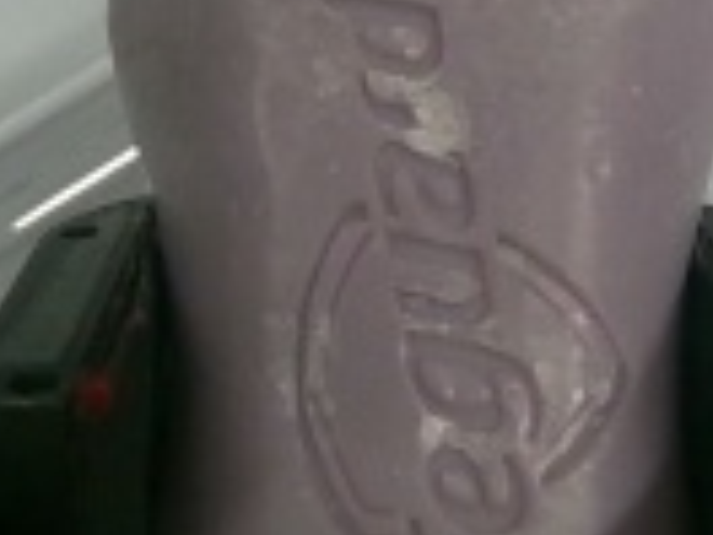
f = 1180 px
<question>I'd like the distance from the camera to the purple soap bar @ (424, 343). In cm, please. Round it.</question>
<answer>7 cm.</answer>
